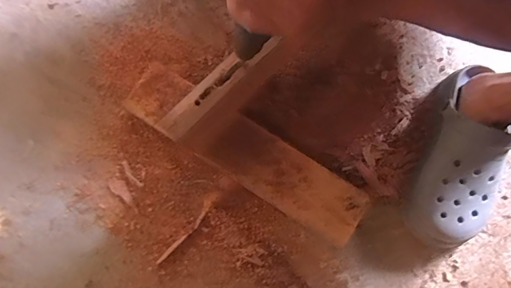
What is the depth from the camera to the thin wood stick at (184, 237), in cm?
51.6
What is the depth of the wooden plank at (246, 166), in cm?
52.8
